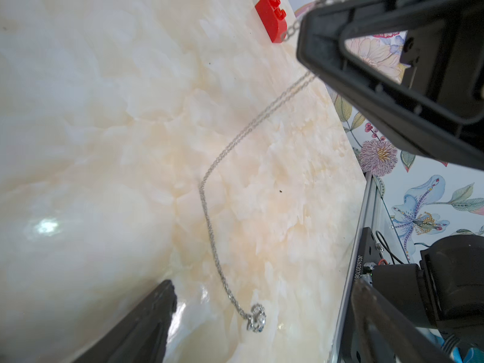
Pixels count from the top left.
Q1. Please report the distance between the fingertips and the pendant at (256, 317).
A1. ~5 centimeters.

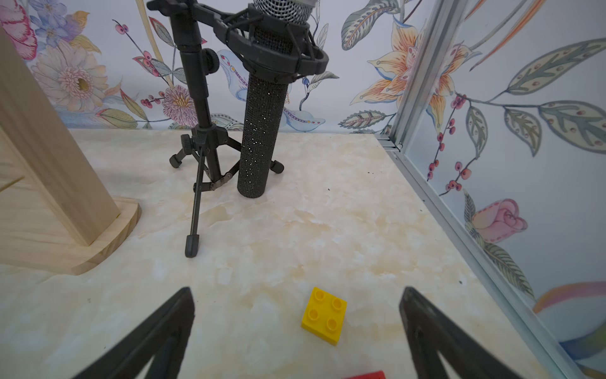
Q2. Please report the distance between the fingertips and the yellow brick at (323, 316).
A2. ~11 centimeters.

